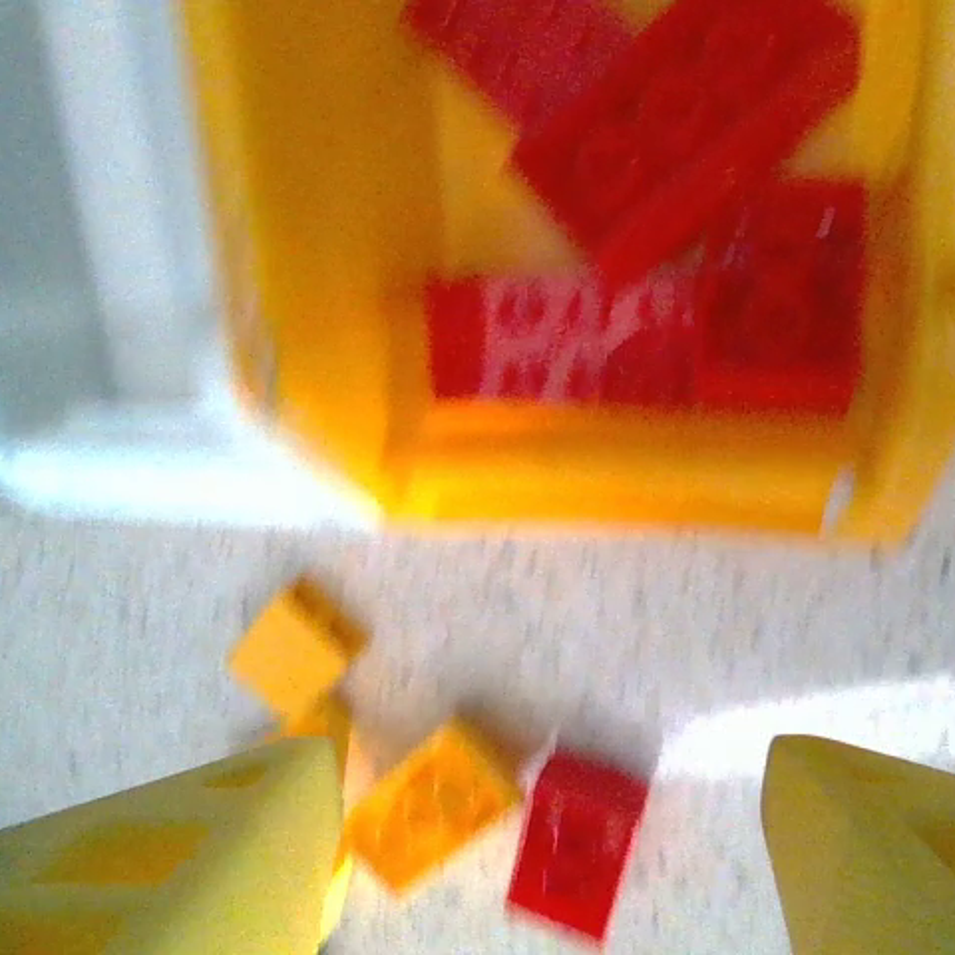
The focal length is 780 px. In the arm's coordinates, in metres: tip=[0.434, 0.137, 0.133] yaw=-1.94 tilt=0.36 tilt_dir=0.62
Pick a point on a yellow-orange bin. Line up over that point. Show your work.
Yellow-orange bin: pixel (595, 488)
Spot straight below the gripper: (667, 543)
Gap right in the picture ≈ -0.015 m
Gap up in the picture ≈ 0.014 m
Picture right, in the arm's axes = (cos(yaw), sin(yaw)) = (cos(-1.94), sin(-1.94)) = (-0.361, -0.933)
Picture up, in the arm's axes = (-sin(yaw), cos(yaw)) = (0.933, -0.361)
Move = gap right × picture right + gap up × picture up = -0.015 × (-0.361, -0.933) + 0.014 × (0.933, -0.361) = (0.018, 0.009) m
New position = tip + move = (0.434, 0.137) + (0.018, 0.009) = (0.452, 0.146) m
Length of the move = √(0.018² + 0.009²) = 0.02012 m
Lined up to begin with (within 0.02 m)? 0.02012 ≥ 0.02, so no
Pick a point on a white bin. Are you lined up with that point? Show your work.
White bin: pixel (118, 462)
Spot straight below the gripper: (667, 543)
Gap right in the picture ≈ -0.142 m
Gap up in the picture ≈ 0.013 m
Picture right, in the arm's axes = (cos(yaw), sin(yaw)) = (cos(-1.94), sin(-1.94)) = (-0.361, -0.933)
Picture up, in the arm's axes = (-sin(yaw), cos(yaw)) = (0.933, -0.361)
Move = gap right × picture right + gap up × picture up = -0.142 × (-0.361, -0.933) + 0.013 × (0.933, -0.361) = (0.063, 0.128) m
New position = tip + move = (0.434, 0.137) + (0.063, 0.128) = (0.497, 0.265) m
Length of the move = √(0.063² + 0.128²) = 0.143 m
Lined up (within 0.02 m)? 0.143 ≥ 0.02, so no
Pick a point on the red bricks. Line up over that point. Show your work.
Red bricks: pixel (695, 140)
Spot straight below the gripper: (667, 543)
Gap right in the picture ≈ 0.002 m
Gap up in the picture ≈ 0.083 m
Picture right, in the arm's axes = (cos(yaw), sin(yaw)) = (cos(-1.94), sin(-1.94)) = (-0.361, -0.933)
Picture up, in the arm's axes = (-sin(yaw), cos(yaw)) = (0.933, -0.361)
Move = gap right × picture right + gap up × picture up = 0.002 × (-0.361, -0.933) + 0.083 × (0.933, -0.361) = (0.077, -0.032) m
New position = tip + move = (0.434, 0.137) + (0.077, -0.032) = (0.511, 0.105) m
Length of the move = √(0.077² + (-0.032)²) = 0.083 m
Lined up to begin with (within 0.02 m)? 0.083 ≥ 0.02, so no
